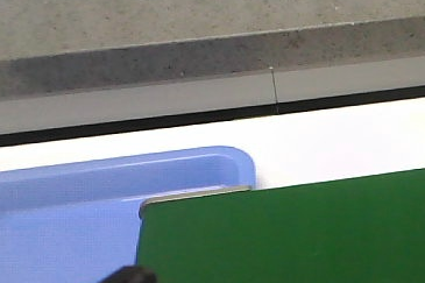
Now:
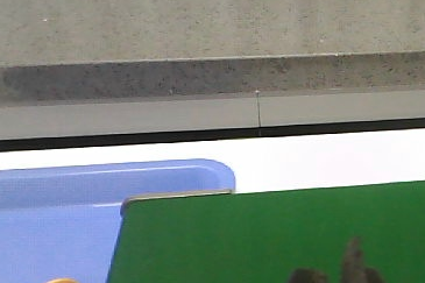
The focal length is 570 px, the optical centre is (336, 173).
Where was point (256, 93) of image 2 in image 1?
[270, 69]
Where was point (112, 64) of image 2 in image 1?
[117, 50]
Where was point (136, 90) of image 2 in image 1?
[145, 74]
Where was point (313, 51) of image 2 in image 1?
[328, 21]
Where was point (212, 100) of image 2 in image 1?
[225, 79]
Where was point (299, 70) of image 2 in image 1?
[314, 42]
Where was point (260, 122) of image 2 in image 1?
[276, 98]
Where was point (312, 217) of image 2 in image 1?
[337, 212]
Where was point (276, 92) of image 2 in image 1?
[291, 67]
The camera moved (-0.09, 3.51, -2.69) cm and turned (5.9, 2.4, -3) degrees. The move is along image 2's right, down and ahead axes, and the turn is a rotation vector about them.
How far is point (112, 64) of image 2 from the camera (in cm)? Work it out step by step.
Match in image 1: (117, 50)
Lens distortion: small
With the camera's turn undone = (117, 50) rotated by (-5.9, -2.4, 3) degrees = (99, 97)
Disparity in y = 97 - 64 = 33 px
Pixels from centre = 97 - 173 = -76 px
Depth = (focal length * move down - pixels from centre * move ahead) / disparity = (570 * 3.51 - (-76) * (-2.69)) / 33 = (2000.7 - 204.44) / 33 = 1796.26 / 33 = 54.4 cm
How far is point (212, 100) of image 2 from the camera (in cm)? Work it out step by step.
Match in image 1: (225, 79)
Lens distortion: small
With the camera's turn undone = (225, 79) rotated by (-5.9, -2.4, 3) degrees = (205, 132)
Disparity in y = 132 - 100 = 32 px
Pixels from centre = 132 - 173 = -41 px
Depth = (focal length * move down - pixels from centre * move ahead) / disparity = (570 * 3.51 - (-41) * (-2.69)) / 32 = (2000.7 - 110.29) / 32 = 1890.41 / 32 = 59.1 cm
